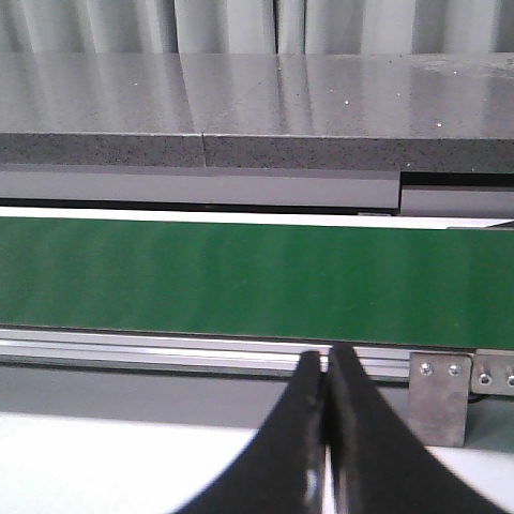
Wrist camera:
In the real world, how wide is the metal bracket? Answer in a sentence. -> A gripper closing on the metal bracket needs an opening of about 3.3 cm.
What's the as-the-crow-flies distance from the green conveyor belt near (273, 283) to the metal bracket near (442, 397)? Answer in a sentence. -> The metal bracket lies at a distance from the green conveyor belt of about 13.0 cm.
